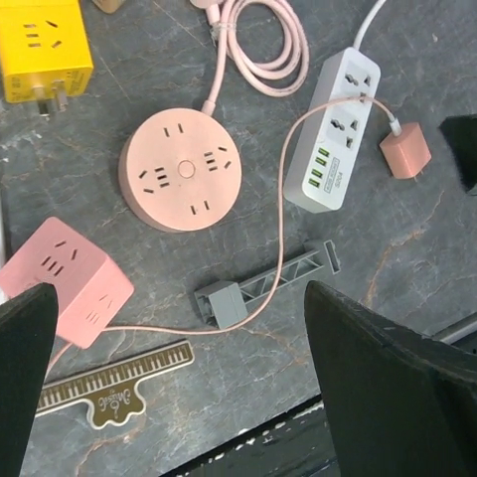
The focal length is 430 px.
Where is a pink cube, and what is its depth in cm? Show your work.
Pixel: (65, 281)
Endpoints: (22, 246), (111, 319)
Size in the image = √((111 - 22)² + (319 - 246)²) = 115 px
Actual size ≈ 7.9 cm
Distance = focal length × actual size / size in the image = 430 × 7.9 / 115 = 29.5 cm
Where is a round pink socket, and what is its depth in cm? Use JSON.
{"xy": [181, 170], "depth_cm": 34.7}
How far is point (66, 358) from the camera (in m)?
0.338
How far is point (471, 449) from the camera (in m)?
0.063
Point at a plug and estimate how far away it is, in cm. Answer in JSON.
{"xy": [404, 155], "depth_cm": 43.6}
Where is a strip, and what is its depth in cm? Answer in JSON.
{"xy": [333, 129], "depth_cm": 40.1}
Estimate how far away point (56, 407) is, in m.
0.324
